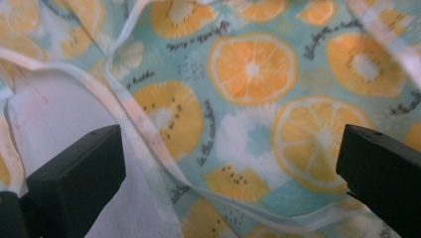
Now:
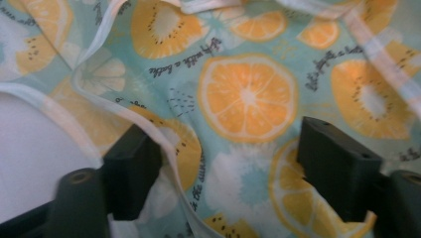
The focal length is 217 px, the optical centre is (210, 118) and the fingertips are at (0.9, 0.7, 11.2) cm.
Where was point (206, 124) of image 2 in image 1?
[214, 90]
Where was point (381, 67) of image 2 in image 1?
[374, 32]
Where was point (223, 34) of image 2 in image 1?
[231, 17]
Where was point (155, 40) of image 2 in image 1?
[171, 23]
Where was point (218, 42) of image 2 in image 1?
[227, 24]
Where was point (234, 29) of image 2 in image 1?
[240, 12]
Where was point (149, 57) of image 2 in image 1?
[166, 36]
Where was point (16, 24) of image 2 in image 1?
[60, 19]
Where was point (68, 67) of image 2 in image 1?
[101, 52]
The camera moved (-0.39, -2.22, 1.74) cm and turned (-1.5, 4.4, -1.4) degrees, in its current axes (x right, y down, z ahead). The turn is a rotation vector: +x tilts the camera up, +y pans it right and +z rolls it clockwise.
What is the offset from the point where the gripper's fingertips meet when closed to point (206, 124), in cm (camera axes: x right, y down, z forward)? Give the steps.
Match in image 1: (214, 90)
Lens distortion: small
Corrected for the turn = (214, 90) rotated by (1.5, -4.4, 1.4) degrees = (198, 84)
Parallax in y = 84 - 124 = -40 px
Pixels from centre = 84 - 118 = -34 px
Depth = (focal length * move down - pixels from centre * move ahead) / parallax = (217 * (-2.22) - (-34) * 1.74) / (-40) = (-481.74 - (-59.16)) / (-40) = -422.58 / (-40) = 10.6 cm
Right of the camera = (x - centre x) * depth / focal length = (206 - 210) * 10.6 / 217 = -0.2 cm
Down from the camera = (y - centre y) * depth / focal length = (124 - 118) * 10.6 / 217 = 0.3 cm
Offset = (right, down, depth) - fingertips = (-0.2, 0.3, 10.6) - (0.9, 0.7, 11.2) = (-1.1, -0.4, -0.6) cm
Would closing now pinch that exact spot? yes
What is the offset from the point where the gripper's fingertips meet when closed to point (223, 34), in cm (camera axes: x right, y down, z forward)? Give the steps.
Match in image 1: (231, 17)
Lens distortion: small
Corrected for the turn = (231, 17) rotated by (1.5, -4.4, 1.4) degrees = (217, 11)
Parallax in y = 11 - 34 = -23 px
Pixels from centre = 11 - 118 = -107 px
Depth = (focal length * move down - pixels from centre * move ahead) / parallax = (217 * (-2.22) - (-107) * 1.74) / (-23) = (-481.74 - (-186.18)) / (-23) = -295.56 / (-23) = 12.9 cm
Right of the camera = (x - centre x) * depth / focal length = (223 - 210) * 12.9 / 217 = 0.8 cm
Down from the camera = (y - centre y) * depth / focal length = (34 - 118) * 12.9 / 217 = -5.0 cm
Offset = (right, down, depth) - fingertips = (0.8, -5.0, 12.9) - (0.9, 0.7, 11.2) = (-0.1, -5.7, 1.7) cm
Would closing now pinch that exact spot? no
